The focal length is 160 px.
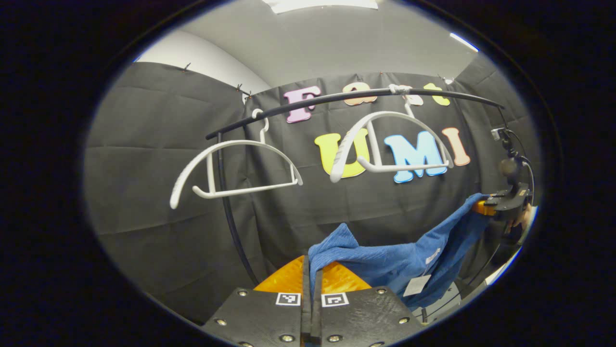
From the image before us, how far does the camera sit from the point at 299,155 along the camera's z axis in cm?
102.6

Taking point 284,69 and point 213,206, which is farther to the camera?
point 284,69

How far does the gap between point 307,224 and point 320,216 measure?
0.100 metres

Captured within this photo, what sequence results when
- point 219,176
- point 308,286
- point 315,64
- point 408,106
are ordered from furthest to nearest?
1. point 315,64
2. point 219,176
3. point 408,106
4. point 308,286

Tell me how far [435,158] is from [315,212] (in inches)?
33.39

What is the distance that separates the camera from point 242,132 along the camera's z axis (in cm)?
116.5

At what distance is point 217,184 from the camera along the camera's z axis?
33.54 inches

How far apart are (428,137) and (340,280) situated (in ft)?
3.424

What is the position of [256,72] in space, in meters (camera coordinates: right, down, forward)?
(-0.972, -2.166, 2.140)

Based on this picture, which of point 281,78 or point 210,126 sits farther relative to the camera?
point 281,78

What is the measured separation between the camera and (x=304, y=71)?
2.224 m

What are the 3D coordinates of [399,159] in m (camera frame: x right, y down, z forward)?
(0.542, -0.103, 0.801)

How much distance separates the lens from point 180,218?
0.558m

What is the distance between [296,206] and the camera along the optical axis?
0.942 m

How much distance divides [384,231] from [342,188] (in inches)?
14.98

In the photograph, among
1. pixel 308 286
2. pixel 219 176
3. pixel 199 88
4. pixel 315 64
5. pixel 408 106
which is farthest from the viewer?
pixel 315 64

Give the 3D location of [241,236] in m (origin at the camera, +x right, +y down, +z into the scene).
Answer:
(-0.438, 0.461, 0.869)

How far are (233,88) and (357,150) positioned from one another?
130.8 cm

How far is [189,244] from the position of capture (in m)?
0.551

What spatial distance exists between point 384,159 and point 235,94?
4.687ft

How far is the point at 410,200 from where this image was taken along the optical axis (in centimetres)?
72.4

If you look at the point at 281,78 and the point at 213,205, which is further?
the point at 281,78

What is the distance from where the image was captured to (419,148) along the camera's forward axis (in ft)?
2.473
